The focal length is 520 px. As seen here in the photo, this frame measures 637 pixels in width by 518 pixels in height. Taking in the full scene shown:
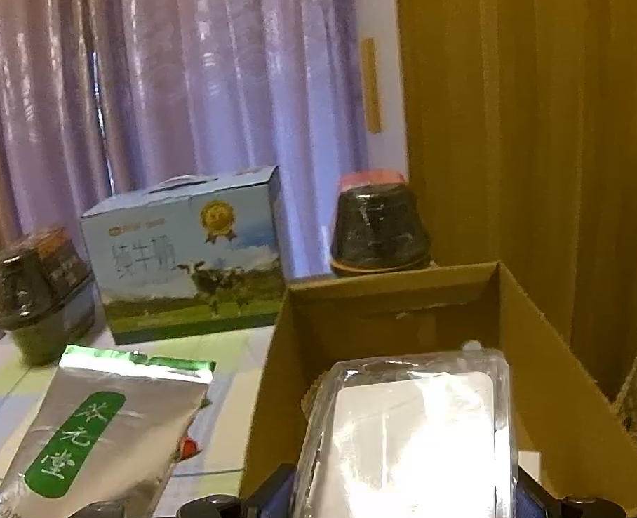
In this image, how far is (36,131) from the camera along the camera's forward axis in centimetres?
156.8

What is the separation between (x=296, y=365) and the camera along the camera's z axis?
0.48 m

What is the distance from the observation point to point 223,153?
63.95 inches

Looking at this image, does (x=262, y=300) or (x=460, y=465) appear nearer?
(x=460, y=465)

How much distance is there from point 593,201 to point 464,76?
1.052ft

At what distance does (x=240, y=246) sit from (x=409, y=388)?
1.842ft

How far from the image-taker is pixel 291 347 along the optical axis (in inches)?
18.76

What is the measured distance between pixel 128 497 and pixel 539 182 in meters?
0.82

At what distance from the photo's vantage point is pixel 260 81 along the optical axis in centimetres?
154.7

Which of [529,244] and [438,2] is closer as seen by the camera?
[438,2]

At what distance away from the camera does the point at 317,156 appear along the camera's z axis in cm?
159.2

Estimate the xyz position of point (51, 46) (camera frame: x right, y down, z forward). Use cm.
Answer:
(-88.9, -72.3, 147.4)

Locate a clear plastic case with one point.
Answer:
(408, 461)

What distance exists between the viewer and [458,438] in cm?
12.6

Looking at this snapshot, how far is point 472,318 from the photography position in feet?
1.67

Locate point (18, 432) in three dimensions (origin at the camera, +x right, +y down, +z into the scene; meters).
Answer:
(-0.390, 0.197, 0.565)

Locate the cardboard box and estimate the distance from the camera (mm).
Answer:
(548, 370), 368 mm

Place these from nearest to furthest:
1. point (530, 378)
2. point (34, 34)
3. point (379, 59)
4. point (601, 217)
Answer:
point (530, 378) → point (601, 217) → point (379, 59) → point (34, 34)

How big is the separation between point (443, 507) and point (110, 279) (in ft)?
2.22
